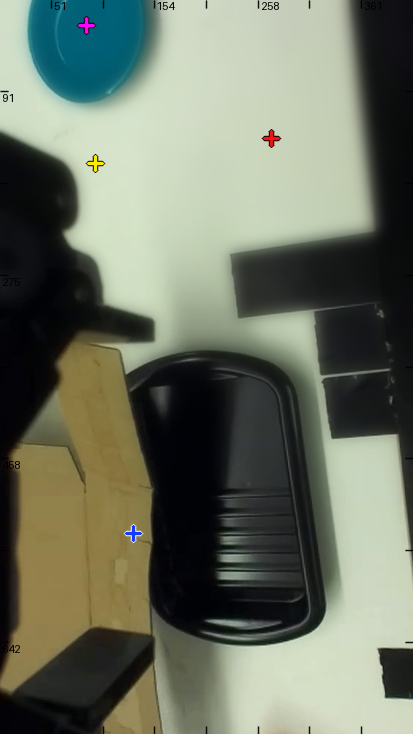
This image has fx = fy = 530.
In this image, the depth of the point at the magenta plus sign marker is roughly 41 cm.
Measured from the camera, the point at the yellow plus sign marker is 43 cm away.
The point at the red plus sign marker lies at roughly 39 cm from the camera.
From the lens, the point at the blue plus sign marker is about 38 cm away.
